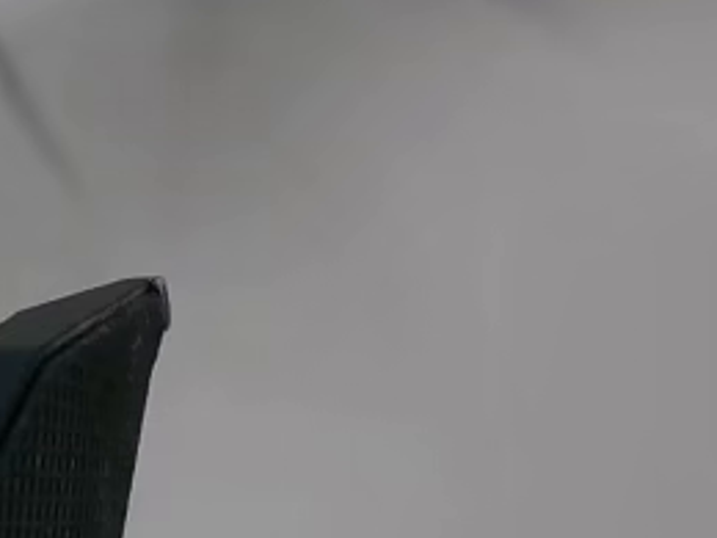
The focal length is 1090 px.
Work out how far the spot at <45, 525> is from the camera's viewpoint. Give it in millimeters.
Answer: 75 millimeters.
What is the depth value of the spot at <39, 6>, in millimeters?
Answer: 372 millimeters.
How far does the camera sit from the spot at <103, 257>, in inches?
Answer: 11.7 inches.
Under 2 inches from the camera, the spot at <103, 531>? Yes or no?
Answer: No.
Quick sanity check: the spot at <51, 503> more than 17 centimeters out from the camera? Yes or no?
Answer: No.
